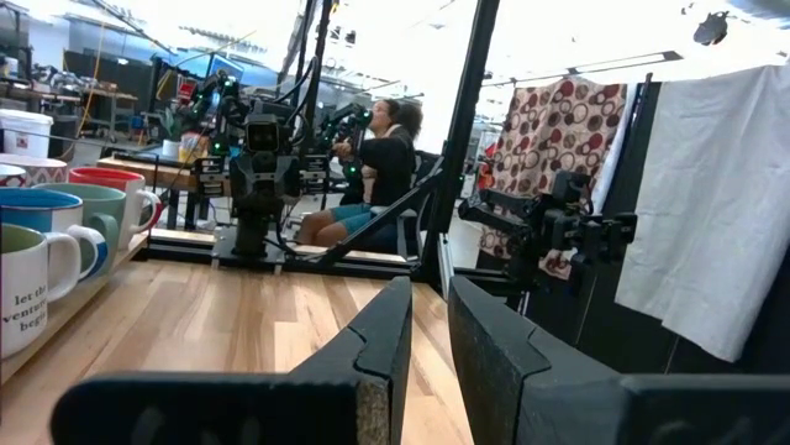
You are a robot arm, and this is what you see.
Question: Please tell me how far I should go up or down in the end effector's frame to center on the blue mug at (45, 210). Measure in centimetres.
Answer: You'd move 5.5 cm down.

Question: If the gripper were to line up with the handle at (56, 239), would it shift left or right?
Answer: Left for the handle at (56, 239).

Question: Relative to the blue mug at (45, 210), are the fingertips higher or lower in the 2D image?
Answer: The fingertips are lower in the 2D image.

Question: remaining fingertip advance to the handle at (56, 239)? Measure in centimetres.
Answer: About 23.7 cm, forward only.

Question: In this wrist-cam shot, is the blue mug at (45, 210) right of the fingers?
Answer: no

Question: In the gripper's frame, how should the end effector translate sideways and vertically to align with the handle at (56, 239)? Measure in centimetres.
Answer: It's 32.3 cm left and 7.9 cm down in the gripper's frame.

